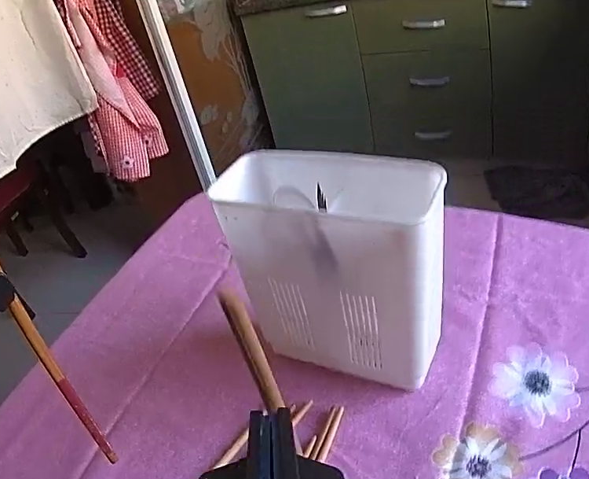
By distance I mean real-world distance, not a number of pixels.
Distance between the point at x=524, y=202 and the point at x=340, y=233 please -> 1633 mm
If I drew a straight line from the point at x=56, y=31 to the point at x=23, y=434, how long would it be? -> 1090 mm
Tell me by how much the point at x=56, y=31 is farther from the camera than the point at x=23, y=434. -> 711 mm
How far does the camera sit from the point at x=302, y=425? -> 337 mm
I need the actual distance from the point at x=228, y=11 to the point at x=491, y=42, not the on-screen one. -> 934 mm
Range to the point at x=228, y=11? -> 1626 mm
Tell me if the point at x=340, y=233 is nearer to the camera than 600 mm. Reply YES or NO. -> YES
